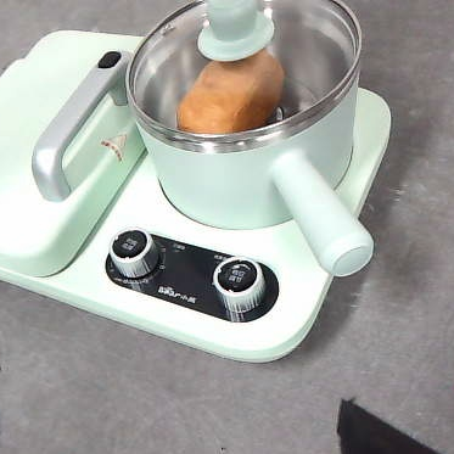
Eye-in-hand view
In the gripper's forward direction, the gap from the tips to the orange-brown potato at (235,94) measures 29 centimetres.
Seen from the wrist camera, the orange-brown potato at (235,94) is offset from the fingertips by 5 centimetres right.
